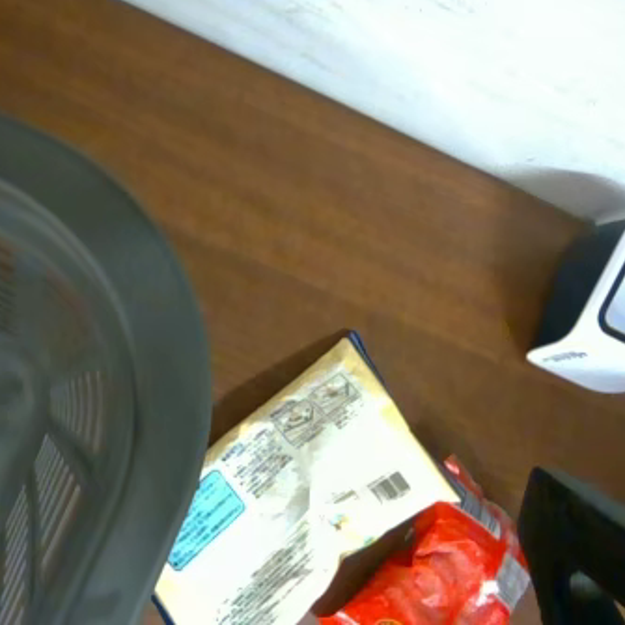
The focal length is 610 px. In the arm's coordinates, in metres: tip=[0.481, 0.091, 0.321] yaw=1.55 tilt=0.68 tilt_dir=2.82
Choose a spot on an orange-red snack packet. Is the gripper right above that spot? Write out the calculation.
Orange-red snack packet: at (452, 581)
Going straight down, the gripper lands at: (176, 473)
Error right in the image: about 0.235 m
Error up in the image: about -0.103 m
Image right, in the arm's axes = (cos(yaw), sin(yaw)) = (cos(1.55), sin(1.55)) = (0.021, 1.000)
Image up, in the arm's axes = (-sin(yaw), cos(yaw)) = (-1.000, 0.021)
Move = error right * image right + error up * image up = 0.235 * (0.021, 1.000) + (-0.103) * (-1.000, 0.021) = (0.108, 0.233) m
Target = tip + move = (0.481, 0.091) + (0.108, 0.233) = (0.589, 0.324) m
Distance to move = sqrt(0.108^2 + 0.233^2) = 0.257 m
Lined up (within 0.02 m)? 0.257 >= 0.02, so no
